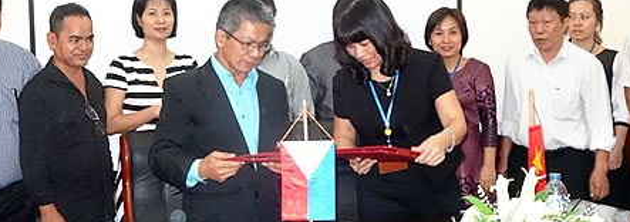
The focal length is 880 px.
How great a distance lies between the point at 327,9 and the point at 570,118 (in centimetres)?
160

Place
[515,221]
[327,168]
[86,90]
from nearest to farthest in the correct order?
[515,221]
[327,168]
[86,90]

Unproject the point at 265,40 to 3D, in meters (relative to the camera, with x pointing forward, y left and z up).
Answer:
(2.88, 0.16, 0.23)

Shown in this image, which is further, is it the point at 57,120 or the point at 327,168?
the point at 57,120

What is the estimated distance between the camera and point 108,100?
4.03m

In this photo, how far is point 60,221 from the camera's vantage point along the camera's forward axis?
3612 millimetres

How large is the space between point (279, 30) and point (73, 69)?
1729mm

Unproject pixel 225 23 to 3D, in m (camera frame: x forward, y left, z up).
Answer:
(2.91, 0.30, 0.29)

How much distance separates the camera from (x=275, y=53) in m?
4.12

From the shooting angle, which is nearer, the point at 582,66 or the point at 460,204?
the point at 460,204

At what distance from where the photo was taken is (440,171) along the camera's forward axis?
10.5ft

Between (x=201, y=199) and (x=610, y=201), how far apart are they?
2.60 metres

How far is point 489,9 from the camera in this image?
5833 mm

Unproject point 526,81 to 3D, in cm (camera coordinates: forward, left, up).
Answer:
(466, -108, 15)

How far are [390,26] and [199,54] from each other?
2319 mm

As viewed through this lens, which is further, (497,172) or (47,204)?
(497,172)

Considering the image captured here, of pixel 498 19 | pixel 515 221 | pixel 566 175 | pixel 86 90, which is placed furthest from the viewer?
pixel 498 19

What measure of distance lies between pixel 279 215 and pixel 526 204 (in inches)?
53.2

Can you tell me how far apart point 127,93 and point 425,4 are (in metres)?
2.31

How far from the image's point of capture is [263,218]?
121 inches

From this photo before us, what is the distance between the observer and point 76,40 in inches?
148

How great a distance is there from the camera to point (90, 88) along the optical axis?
12.6 feet

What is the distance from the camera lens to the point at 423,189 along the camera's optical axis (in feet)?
10.5
